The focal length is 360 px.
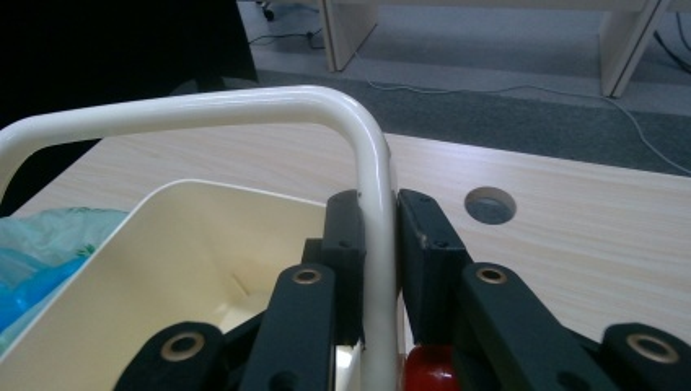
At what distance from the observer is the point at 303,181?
41.4 cm

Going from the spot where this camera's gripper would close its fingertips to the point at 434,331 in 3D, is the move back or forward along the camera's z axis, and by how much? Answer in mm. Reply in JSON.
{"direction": "back", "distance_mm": 36}

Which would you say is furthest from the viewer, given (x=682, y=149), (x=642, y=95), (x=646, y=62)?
(x=646, y=62)

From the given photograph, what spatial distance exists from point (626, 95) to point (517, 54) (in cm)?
49.9

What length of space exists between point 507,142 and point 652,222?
106.1 centimetres

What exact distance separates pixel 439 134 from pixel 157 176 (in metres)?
1.126

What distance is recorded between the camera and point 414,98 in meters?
1.548

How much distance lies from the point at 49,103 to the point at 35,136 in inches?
49.68

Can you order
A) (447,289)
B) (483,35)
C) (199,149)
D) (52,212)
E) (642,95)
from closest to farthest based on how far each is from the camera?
(447,289) → (52,212) → (199,149) → (642,95) → (483,35)

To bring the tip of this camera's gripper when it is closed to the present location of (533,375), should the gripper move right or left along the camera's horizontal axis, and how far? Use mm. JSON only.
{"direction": "right", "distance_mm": 16}

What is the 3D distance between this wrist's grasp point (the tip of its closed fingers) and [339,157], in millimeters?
325

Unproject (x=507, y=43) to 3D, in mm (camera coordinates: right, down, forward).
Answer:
(817, -767, 1769)

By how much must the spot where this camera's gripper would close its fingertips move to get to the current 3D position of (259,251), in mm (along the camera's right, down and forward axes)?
(-71, 35, 147)

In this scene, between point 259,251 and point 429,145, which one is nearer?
point 259,251

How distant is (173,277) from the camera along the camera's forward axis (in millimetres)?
244

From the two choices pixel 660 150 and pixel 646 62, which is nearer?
pixel 660 150

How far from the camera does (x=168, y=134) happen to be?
510mm

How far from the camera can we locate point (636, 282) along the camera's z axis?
0.288 meters

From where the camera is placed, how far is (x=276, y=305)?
60 millimetres

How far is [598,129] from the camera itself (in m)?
1.298

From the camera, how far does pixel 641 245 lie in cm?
30.8

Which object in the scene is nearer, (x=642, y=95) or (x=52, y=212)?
(x=52, y=212)

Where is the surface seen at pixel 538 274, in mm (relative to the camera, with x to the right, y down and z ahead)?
(166, 68, 302)

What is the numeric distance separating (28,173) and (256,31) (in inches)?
59.87

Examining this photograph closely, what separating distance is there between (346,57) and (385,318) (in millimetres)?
1856

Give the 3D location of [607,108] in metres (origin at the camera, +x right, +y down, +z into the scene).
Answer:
(1.021, -0.340, 1.369)

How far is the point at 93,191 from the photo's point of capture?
1.484ft
